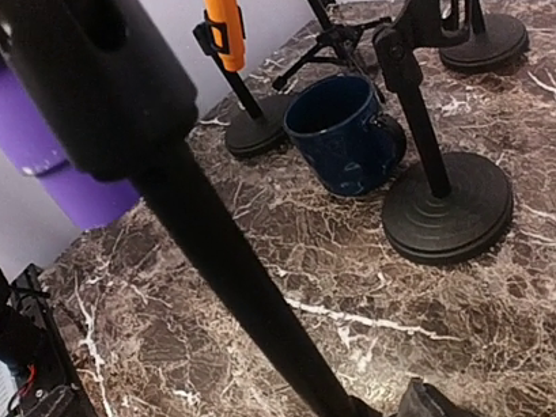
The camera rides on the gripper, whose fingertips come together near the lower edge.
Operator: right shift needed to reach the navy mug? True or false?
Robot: True.
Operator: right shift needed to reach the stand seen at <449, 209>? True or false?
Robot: True.
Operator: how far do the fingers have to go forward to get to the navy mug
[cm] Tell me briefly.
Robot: Close to 29.7 cm.
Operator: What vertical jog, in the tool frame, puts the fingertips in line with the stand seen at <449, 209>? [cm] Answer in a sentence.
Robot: Go 7.7 cm down.
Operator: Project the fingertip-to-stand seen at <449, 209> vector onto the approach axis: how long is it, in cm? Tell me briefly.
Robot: 22.6 cm ahead.
